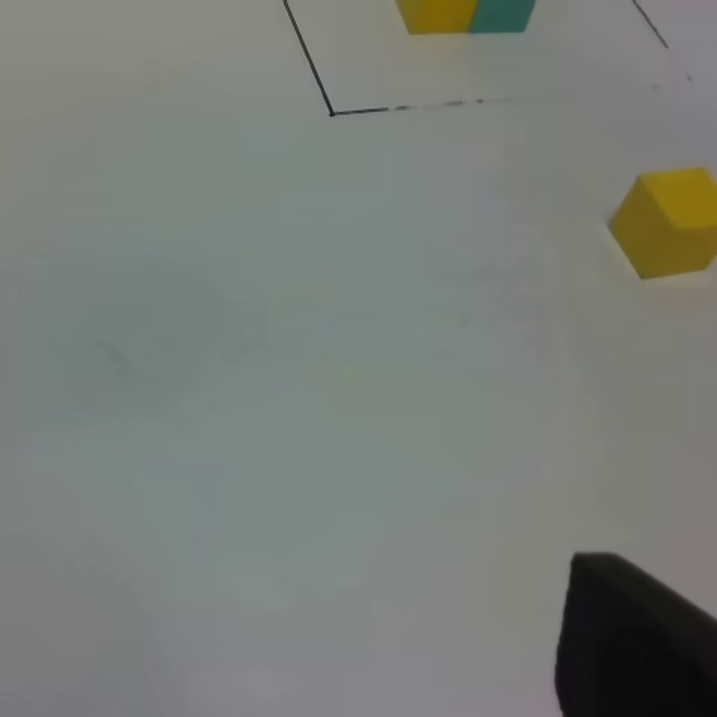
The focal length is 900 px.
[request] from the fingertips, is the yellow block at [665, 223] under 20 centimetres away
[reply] nope
